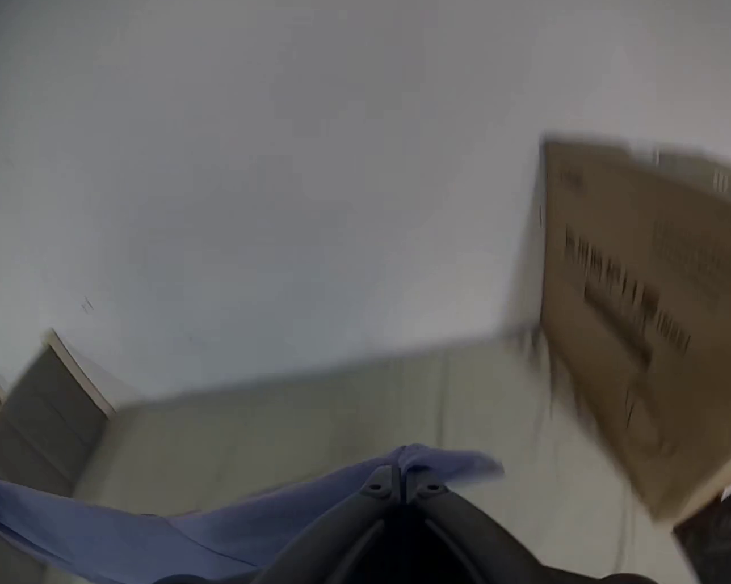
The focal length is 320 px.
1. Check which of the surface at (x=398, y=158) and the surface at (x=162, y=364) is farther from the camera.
The surface at (x=162, y=364).
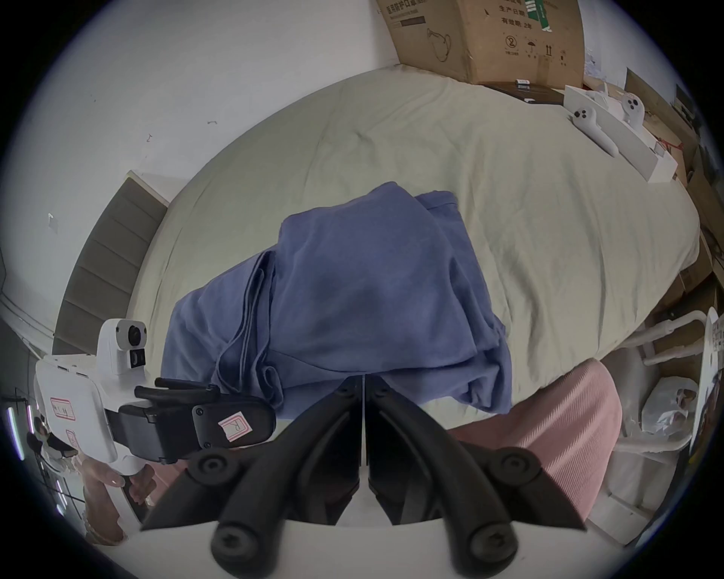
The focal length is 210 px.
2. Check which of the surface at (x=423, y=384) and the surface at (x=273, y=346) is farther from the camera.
The surface at (x=273, y=346).
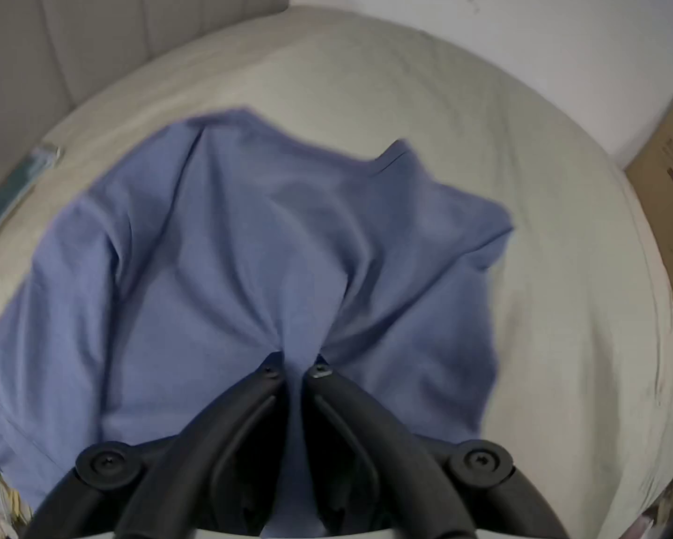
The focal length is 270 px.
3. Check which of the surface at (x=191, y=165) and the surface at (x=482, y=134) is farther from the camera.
The surface at (x=482, y=134).
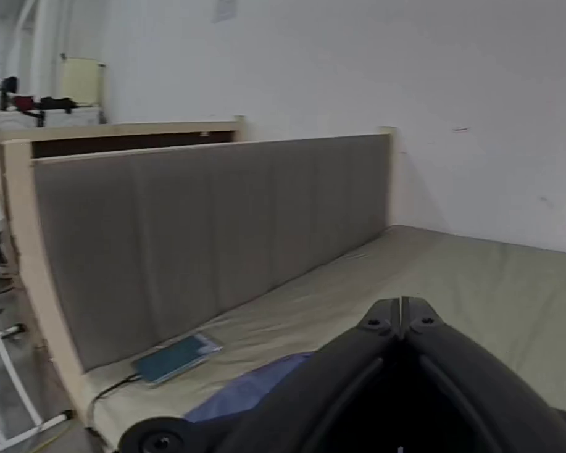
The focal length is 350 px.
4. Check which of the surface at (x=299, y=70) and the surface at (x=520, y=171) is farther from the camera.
The surface at (x=299, y=70).
